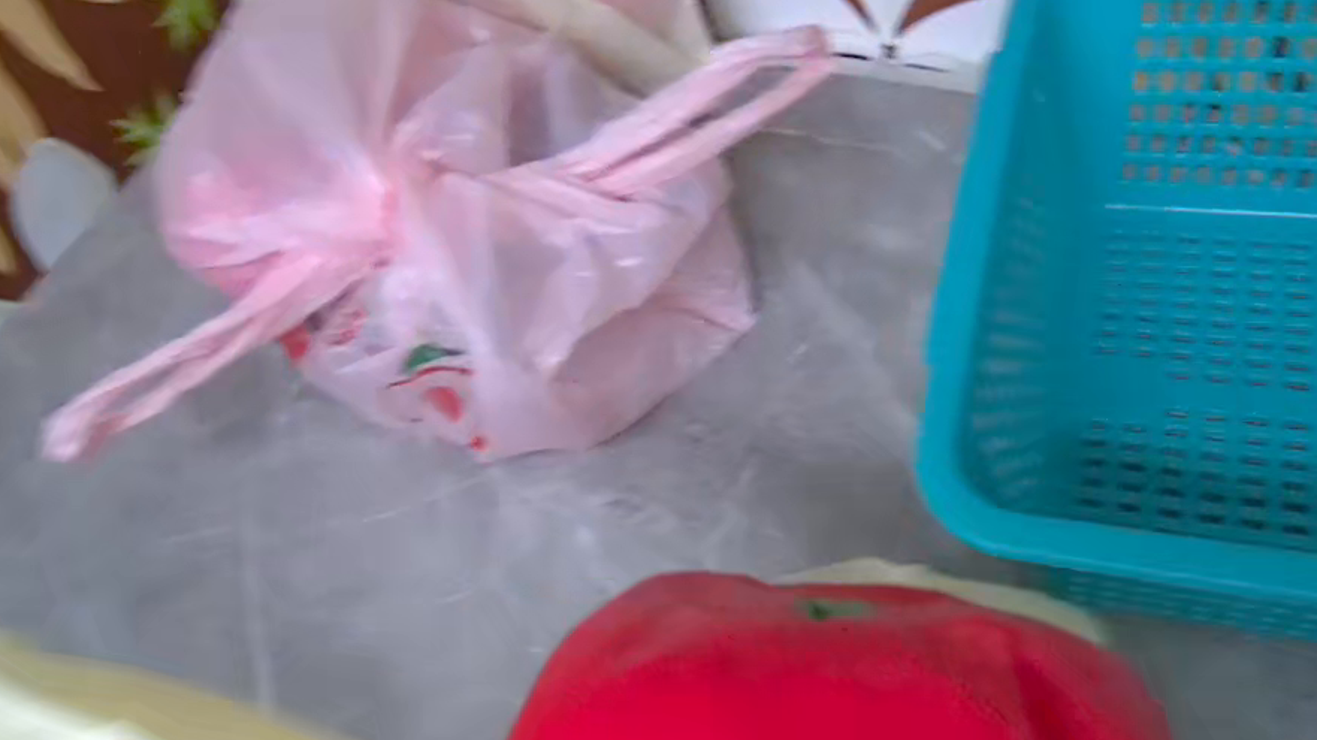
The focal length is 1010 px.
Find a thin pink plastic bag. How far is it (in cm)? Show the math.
Pixel: (441, 213)
Edge pixels: (160, 208), (749, 286)
Apparent size = sqrt((749 - 160)^2 + (286 - 208)^2) = 594 px
Real size: about 25.5 cm
Distance from the camera = focal length * real size / apparent size = 1010 * 25.5 / 594 = 43.4 cm
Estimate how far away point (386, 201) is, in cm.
41.0
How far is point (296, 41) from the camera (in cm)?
42.9
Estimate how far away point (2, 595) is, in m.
0.48
